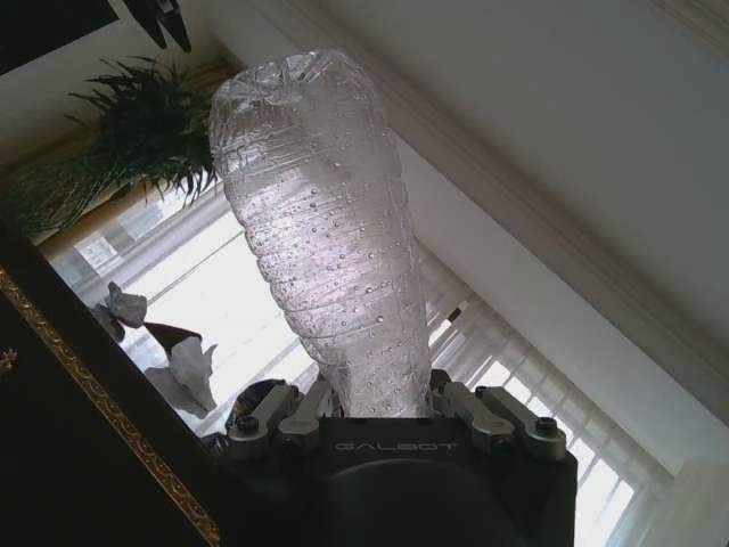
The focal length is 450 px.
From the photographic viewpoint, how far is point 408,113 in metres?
2.31

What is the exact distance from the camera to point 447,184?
88.12 inches

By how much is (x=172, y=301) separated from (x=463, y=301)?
1834mm

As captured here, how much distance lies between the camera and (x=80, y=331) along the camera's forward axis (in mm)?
377

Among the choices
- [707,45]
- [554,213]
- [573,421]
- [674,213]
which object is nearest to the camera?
[707,45]

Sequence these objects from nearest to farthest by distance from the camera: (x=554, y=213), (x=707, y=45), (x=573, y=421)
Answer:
1. (x=707, y=45)
2. (x=554, y=213)
3. (x=573, y=421)

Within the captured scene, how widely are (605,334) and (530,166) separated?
879 millimetres

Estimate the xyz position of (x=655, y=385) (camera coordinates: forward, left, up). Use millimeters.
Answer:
(2099, -1403, -519)

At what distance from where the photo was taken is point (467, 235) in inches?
95.82

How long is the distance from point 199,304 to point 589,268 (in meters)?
2.14

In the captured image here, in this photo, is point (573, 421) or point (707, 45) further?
point (573, 421)

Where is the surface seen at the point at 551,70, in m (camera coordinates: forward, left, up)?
(1.749, -0.758, 0.817)

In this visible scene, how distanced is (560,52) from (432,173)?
78.1cm

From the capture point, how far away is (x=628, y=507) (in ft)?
8.62

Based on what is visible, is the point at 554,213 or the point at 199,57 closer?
the point at 554,213

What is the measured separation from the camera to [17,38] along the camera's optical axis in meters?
2.04

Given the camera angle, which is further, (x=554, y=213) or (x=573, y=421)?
(x=573, y=421)

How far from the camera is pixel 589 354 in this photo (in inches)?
92.11

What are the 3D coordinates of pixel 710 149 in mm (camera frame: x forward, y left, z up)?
(1531, -1213, 439)

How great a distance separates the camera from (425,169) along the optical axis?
2.29 meters

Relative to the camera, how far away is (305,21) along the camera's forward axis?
242.7cm

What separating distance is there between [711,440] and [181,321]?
279.4cm

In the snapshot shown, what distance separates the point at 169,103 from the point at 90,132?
1.08m
